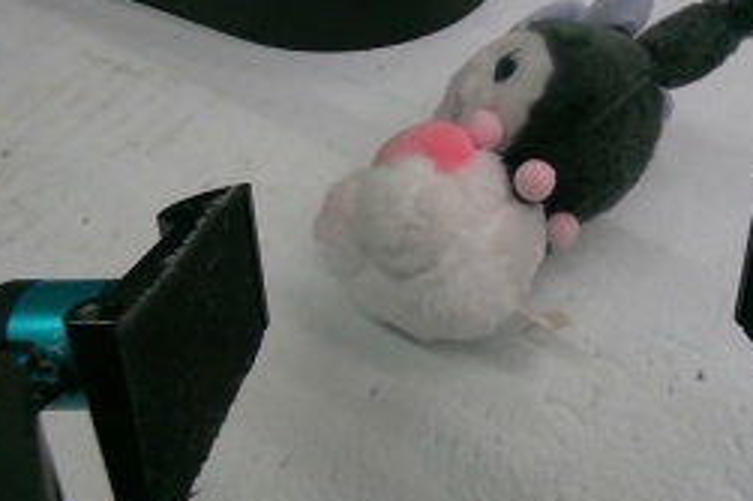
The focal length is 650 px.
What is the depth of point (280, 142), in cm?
22.9
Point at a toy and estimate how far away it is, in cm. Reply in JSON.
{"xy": [571, 79], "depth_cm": 16.1}
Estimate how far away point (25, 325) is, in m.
0.077
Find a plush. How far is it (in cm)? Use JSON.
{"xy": [478, 190], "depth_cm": 15.3}
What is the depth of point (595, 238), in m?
0.204
